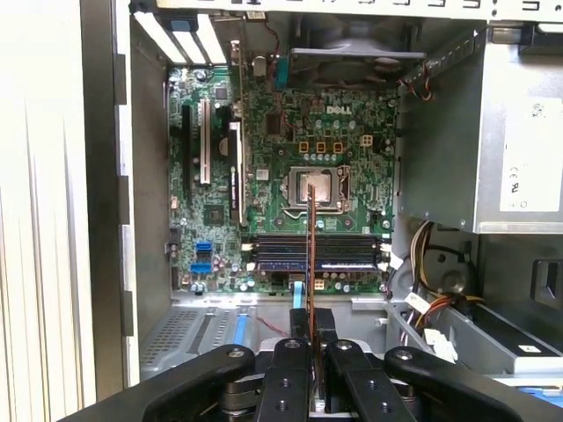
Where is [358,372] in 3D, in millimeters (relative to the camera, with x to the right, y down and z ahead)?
(22, 45, 98)

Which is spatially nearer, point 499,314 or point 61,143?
point 499,314

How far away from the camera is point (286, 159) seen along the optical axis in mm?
375

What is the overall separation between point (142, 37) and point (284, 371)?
0.970 ft

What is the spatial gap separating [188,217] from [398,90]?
0.878ft

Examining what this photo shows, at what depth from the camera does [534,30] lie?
0.22 meters

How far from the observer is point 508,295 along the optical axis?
0.34 meters

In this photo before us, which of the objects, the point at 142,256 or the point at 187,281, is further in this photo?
the point at 187,281

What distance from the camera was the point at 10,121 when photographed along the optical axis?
0.38m

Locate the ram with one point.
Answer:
(310,242)

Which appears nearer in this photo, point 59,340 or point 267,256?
point 267,256

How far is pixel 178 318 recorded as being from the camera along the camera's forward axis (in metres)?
0.36

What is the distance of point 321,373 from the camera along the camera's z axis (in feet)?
0.41

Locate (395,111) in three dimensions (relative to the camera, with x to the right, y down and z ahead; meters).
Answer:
(0.122, -0.112, 0.373)

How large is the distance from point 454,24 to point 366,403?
243 millimetres

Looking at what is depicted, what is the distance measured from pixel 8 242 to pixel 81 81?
282 millimetres

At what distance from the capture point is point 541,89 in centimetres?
23.4

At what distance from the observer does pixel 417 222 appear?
1.298 feet
